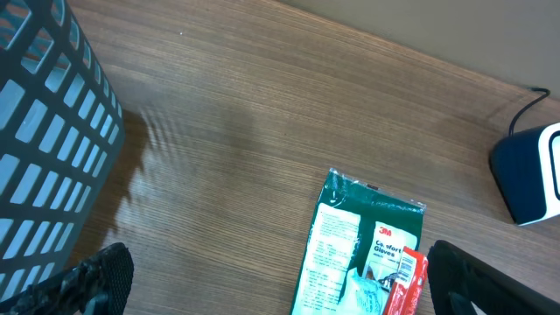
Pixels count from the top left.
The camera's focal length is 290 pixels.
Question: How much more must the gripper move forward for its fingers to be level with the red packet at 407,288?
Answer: around 15.4 cm

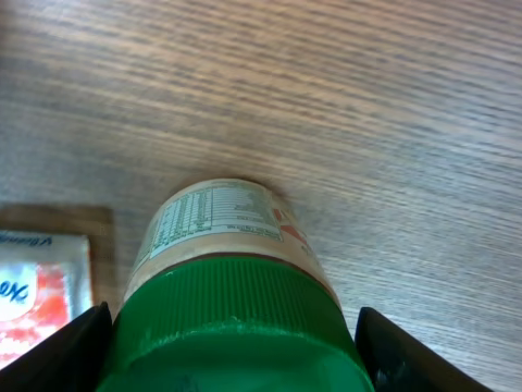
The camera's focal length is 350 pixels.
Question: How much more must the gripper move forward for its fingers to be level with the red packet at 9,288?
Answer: around 3.1 cm

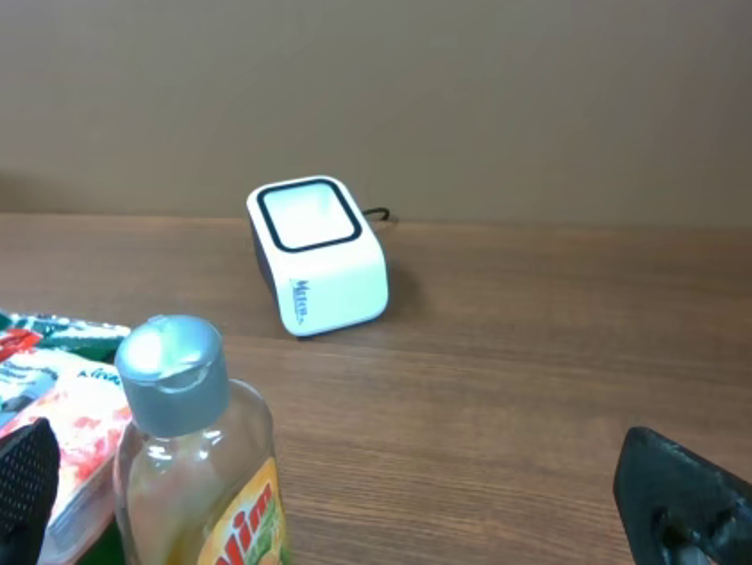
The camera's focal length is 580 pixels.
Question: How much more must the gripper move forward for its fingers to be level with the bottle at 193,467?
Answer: around 5.8 cm

